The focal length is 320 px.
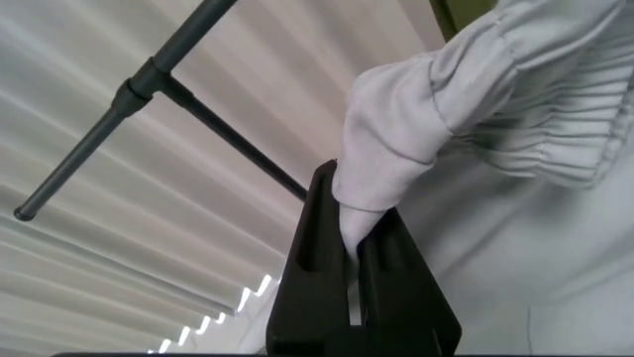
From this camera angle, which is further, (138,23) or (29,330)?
(29,330)

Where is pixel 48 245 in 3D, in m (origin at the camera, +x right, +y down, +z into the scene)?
(-1.117, 0.269, 1.320)

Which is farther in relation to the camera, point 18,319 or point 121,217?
point 18,319

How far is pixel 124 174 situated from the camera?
1.201 m

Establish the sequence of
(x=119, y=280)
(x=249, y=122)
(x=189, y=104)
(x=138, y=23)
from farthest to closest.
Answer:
1. (x=119, y=280)
2. (x=249, y=122)
3. (x=138, y=23)
4. (x=189, y=104)

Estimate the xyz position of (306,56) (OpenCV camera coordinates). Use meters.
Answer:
(-0.030, -0.395, 1.018)

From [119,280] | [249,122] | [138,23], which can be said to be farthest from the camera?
[119,280]

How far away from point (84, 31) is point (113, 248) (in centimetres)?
92.9

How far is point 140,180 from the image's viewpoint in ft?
4.052

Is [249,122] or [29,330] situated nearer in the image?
[249,122]

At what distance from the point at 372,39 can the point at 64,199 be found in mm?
1268

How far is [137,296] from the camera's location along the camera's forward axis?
165.4 cm

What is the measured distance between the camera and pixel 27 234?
4.169 feet

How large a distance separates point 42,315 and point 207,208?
1.138m

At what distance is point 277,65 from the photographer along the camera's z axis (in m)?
1.024

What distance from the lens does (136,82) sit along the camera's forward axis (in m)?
0.393

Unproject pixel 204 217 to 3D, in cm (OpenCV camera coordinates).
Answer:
(-49.3, 16.4, 142.0)

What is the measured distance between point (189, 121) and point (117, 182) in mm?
399

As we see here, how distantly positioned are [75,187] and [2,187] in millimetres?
228

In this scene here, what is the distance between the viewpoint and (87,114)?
102.3 centimetres

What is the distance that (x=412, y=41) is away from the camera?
1043 millimetres

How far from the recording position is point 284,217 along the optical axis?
4.989 feet

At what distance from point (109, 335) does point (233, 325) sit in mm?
771
